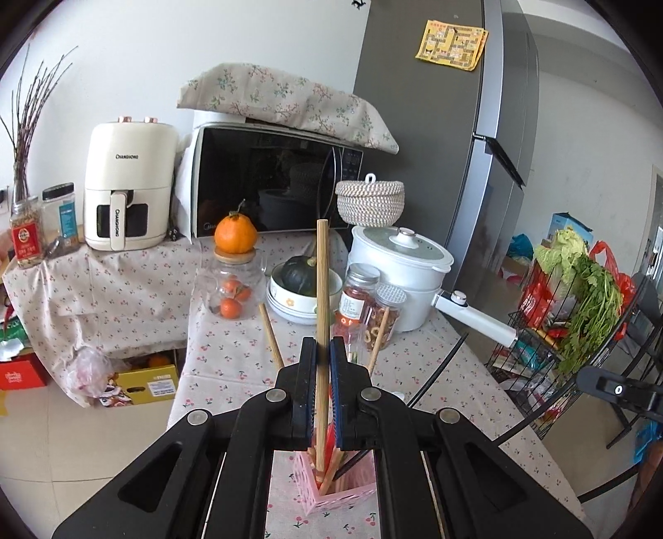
The pink perforated basket at (332, 496) is how far from the camera, in cm? Answer in JSON.
Answer:
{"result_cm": 15.0}
Tell me how far into the scene pixel (307, 174) sits, measured from the camera. Measure in cm. Answer in JSON.
Answer:
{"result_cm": 61.0}
Measure the pink perforated basket at (332, 496) to the wooden chopstick at (322, 282), straight line. Measure in cm. Answer in JSON.
Answer:
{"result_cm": 17.3}
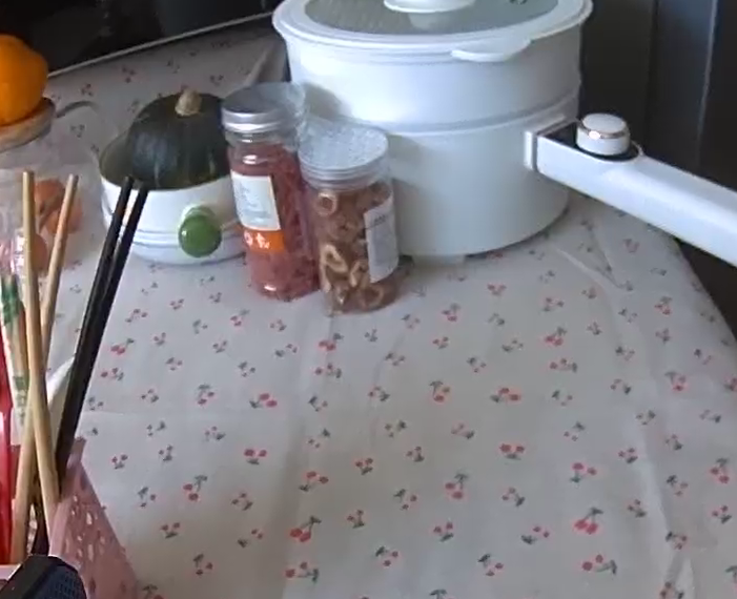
Pixel (575, 595) is how far from the camera, in cm? Answer in JSON.
Answer:
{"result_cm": 35.3}
Tell me how far into the scene the long handle at (682, 208) sits, measured from the camera. Measure in cm. Answer in JSON.
Answer:
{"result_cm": 45.0}
Measure the green squash at (177, 139) to the white pot at (435, 119), straight line. Measure in cm. Answer in JSON.
Answer:
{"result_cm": 21.2}
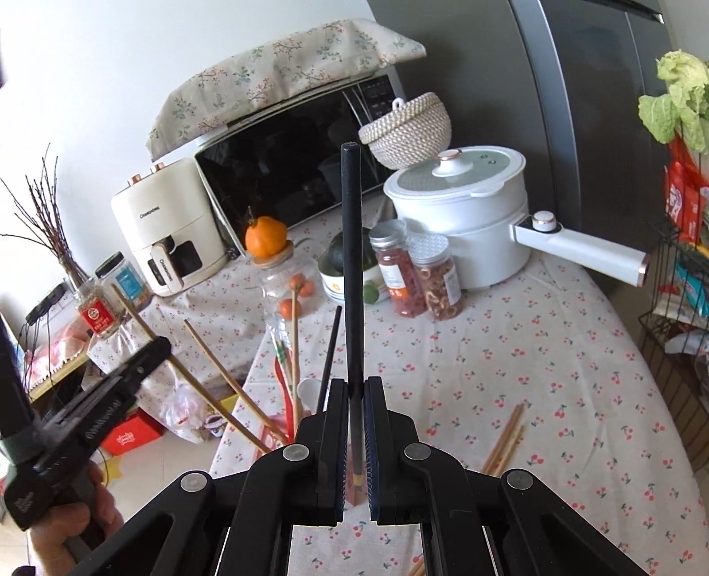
The cherry-print tablecloth at (532, 363) is how far from the camera, in cm? Answer in JSON.
Answer:
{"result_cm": 36.8}
Tell me how far into the scene the long handle at (591, 252) sits, measured from the camera. Measure in cm. Answer in JSON.
Answer:
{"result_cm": 33.4}
Measure pixel (235, 515) to the long handle at (591, 252), straight line. Measure in cm. Answer in JSON.
Answer:
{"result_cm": 44.0}
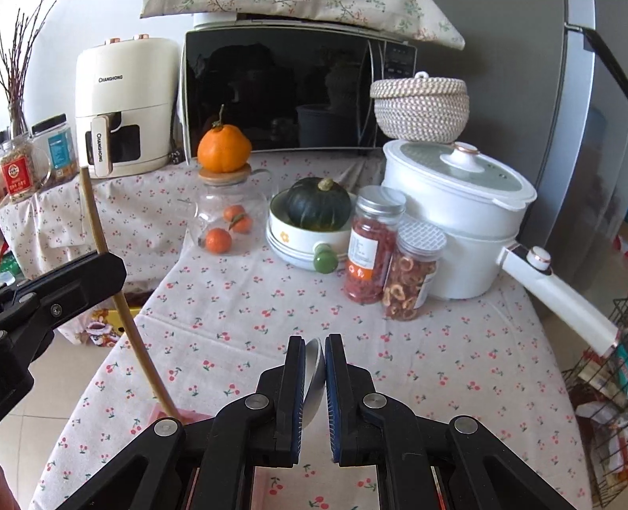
The bowl at (298, 243) is how far from the camera, in cm? Answer in JSON.
Answer:
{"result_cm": 40.3}
Tell me how far into the scene the white pot at (460, 228) sits, measured from the camera. Measure in cm. Answer in JSON.
Answer:
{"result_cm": 32.0}
Measure pixel (459, 41) to the woven basket at (420, 109), straight line. Measure in cm. Answer in JSON.
Answer:
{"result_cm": 25.6}
